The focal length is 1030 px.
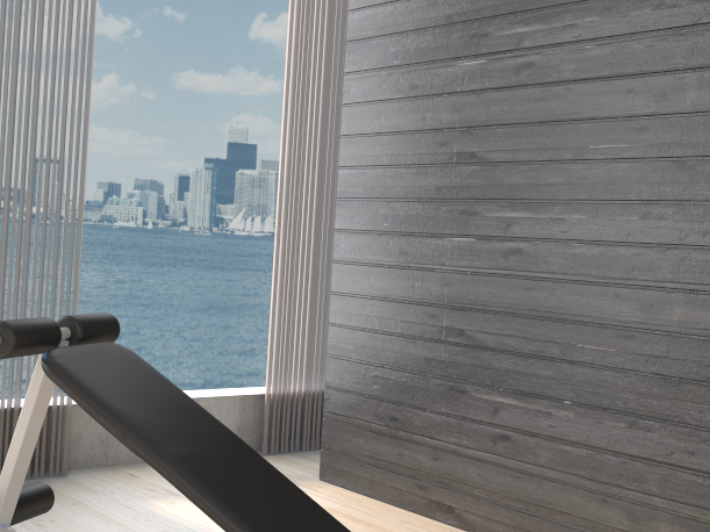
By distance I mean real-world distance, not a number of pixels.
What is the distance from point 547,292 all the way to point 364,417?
1003 mm

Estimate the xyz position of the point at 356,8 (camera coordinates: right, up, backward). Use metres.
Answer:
(0.00, 1.03, -4.10)

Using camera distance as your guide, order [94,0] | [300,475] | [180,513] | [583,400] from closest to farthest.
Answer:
[583,400] → [180,513] → [94,0] → [300,475]

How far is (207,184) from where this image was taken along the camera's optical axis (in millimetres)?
32931

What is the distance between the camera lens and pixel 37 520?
332cm

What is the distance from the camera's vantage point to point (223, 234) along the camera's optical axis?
3309 centimetres

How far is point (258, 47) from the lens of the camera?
109 feet

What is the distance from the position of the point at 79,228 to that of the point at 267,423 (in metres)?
1.25

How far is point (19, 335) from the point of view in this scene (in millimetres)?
2185

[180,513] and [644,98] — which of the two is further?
[180,513]

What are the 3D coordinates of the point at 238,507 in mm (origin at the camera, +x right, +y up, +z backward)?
(-237, -490, -2101)

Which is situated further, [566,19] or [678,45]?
[566,19]

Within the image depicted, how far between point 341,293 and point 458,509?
0.99 m

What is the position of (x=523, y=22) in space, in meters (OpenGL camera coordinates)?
(0.56, 0.81, -3.44)

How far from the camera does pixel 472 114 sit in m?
3.60

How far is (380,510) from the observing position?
148 inches

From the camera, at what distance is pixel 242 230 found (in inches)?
1307

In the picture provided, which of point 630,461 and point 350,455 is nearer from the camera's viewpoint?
point 630,461

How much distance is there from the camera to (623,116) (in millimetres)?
3137

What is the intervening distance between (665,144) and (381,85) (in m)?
1.28

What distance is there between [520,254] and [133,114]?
30.4 meters

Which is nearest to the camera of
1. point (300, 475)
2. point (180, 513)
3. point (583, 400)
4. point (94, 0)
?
point (583, 400)

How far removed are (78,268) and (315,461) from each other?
1360 mm
